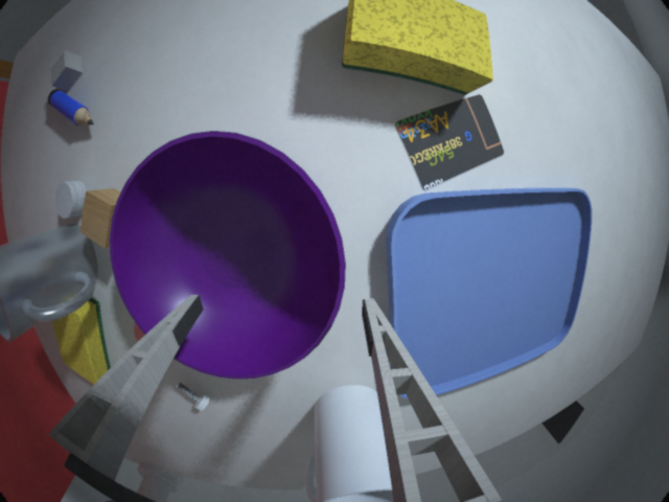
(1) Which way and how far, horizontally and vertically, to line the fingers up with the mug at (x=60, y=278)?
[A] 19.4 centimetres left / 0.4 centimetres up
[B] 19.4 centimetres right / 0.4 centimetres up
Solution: [A] 19.4 centimetres left / 0.4 centimetres up
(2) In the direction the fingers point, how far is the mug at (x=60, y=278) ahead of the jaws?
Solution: 0.5 centimetres
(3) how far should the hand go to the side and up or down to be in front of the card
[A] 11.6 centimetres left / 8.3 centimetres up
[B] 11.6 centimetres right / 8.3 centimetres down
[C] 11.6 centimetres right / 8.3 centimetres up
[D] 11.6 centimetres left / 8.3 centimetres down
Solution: [C] 11.6 centimetres right / 8.3 centimetres up
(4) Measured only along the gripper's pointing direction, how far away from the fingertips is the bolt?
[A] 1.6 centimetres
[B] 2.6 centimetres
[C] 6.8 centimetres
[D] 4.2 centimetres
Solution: [B] 2.6 centimetres
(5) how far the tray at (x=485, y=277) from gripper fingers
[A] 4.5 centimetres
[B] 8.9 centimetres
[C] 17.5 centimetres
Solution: [C] 17.5 centimetres
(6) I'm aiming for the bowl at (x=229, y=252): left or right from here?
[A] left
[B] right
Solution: [A] left
